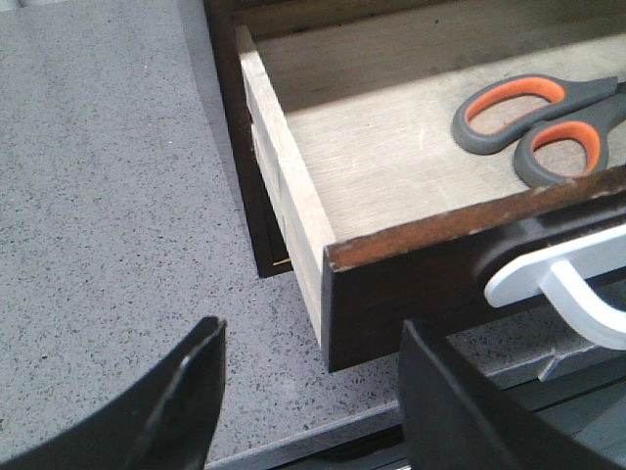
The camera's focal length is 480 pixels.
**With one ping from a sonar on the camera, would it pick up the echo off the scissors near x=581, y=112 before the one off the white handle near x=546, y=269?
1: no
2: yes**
1

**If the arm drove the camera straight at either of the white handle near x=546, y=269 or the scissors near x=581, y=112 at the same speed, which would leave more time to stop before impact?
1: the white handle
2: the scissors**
2

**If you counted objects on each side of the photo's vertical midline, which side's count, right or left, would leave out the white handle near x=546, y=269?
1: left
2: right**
1

